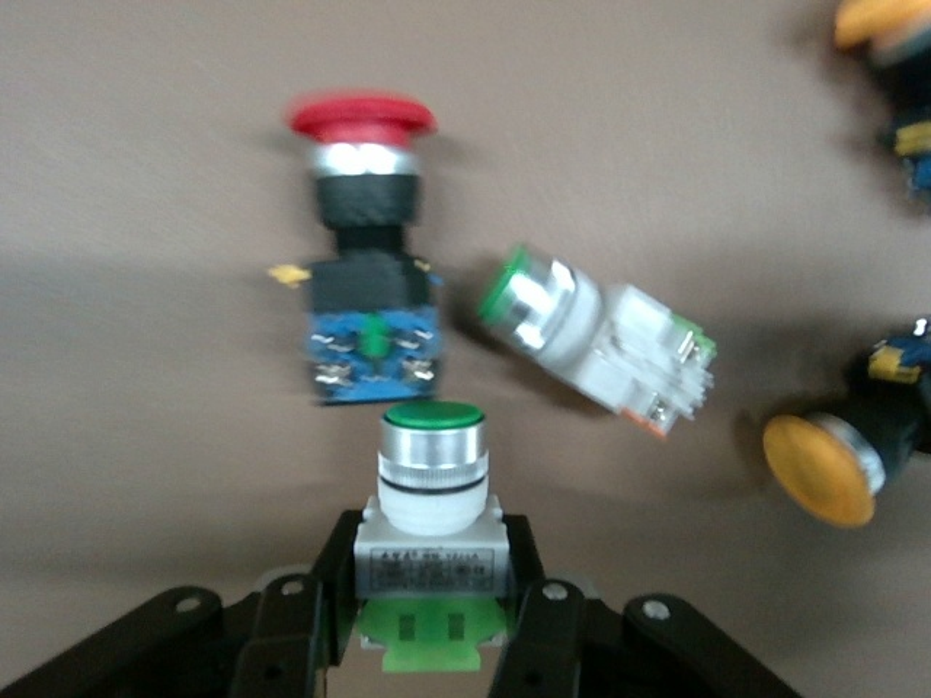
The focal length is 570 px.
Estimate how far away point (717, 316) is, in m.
0.187
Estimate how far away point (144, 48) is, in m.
0.156
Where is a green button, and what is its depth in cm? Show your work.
Pixel: (412, 415)
Edges: (384, 415), (483, 415)
Size in the image = 483 - 384 = 99 px
True size ≈ 2.4 cm
Distance from the camera = focal length × true size / size in the image = 570 × 2.4 / 99 = 13.8 cm
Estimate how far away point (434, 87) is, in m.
0.166
